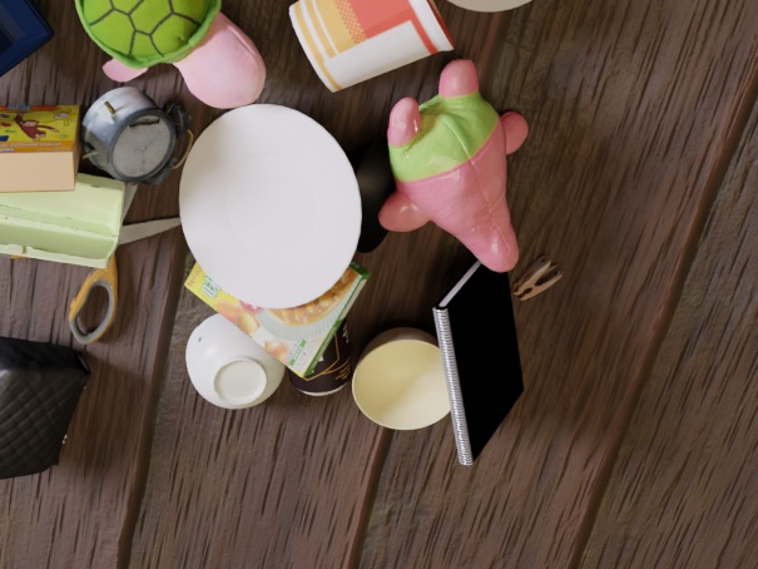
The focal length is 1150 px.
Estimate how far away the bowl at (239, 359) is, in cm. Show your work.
Opposite edges: (190, 333), (269, 398)
Physical size ≈ 11.3 cm
Apparent size = √((269 − 190)² + (398 − 333)²) = 102 px
Depth = focal length × physical size / apparent size = 1150 × 11.3 / 102 = 127.4 cm
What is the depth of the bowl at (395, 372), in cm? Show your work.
Opposite edges: (403, 326), (403, 431)
Physical size ≈ 11.6 cm
Apparent size = 431 − 326 = 105 px
Depth = focal length × physical size / apparent size = 1150 × 11.6 / 105 = 127.0 cm
